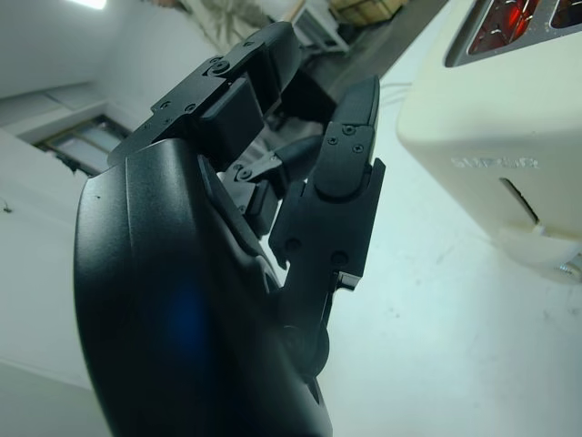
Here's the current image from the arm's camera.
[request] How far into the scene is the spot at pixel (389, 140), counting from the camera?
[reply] 39.2 cm
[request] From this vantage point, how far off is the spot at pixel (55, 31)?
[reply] 259.7 cm
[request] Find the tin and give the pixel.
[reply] not visible
